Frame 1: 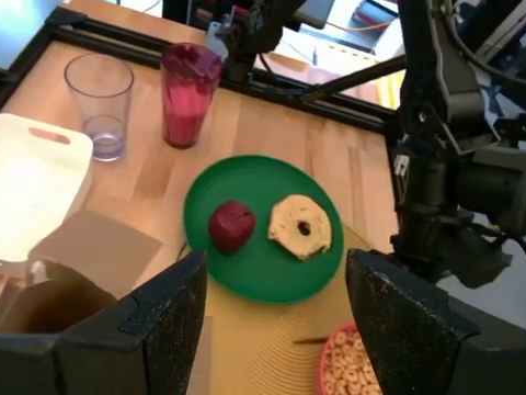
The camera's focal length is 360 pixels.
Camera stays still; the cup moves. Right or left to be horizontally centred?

right

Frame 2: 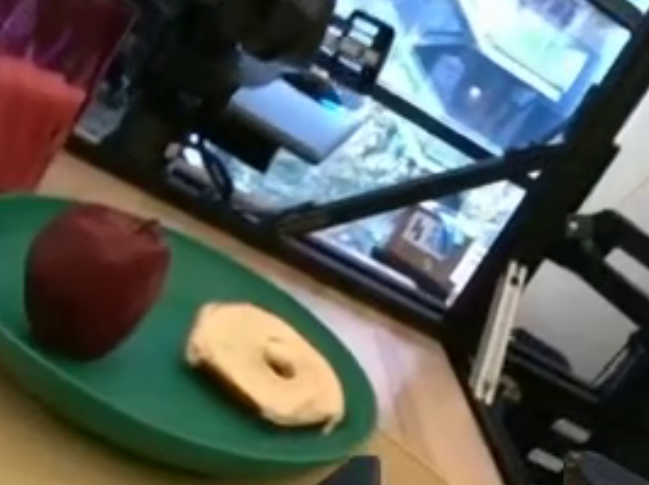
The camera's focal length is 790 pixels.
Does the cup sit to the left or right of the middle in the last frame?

left

